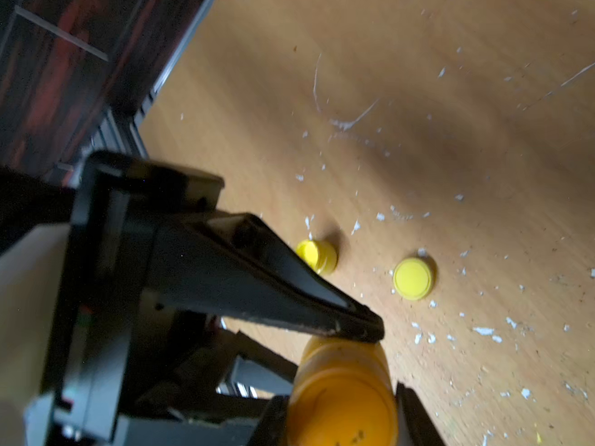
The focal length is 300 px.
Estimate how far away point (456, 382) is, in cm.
23.9
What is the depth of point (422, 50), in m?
0.280
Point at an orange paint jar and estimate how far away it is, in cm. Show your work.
Pixel: (341, 418)
Opposite edges: (288, 406), (397, 417)
Span in the image = √((397 − 288)² + (417 − 406)²) = 110 px
Physical span ≈ 2.9 cm
Distance = focal length × physical span / span in the image = 300 × 2.9 / 110 = 7.9 cm
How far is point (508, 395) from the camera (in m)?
0.221
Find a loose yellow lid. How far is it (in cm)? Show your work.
Pixel: (414, 278)
Opposite edges: (413, 258), (413, 299)
Span in the image = 299 − 258 = 41 px
Physical span ≈ 3.2 cm
Distance = focal length × physical span / span in the image = 300 × 3.2 / 41 = 23.4 cm
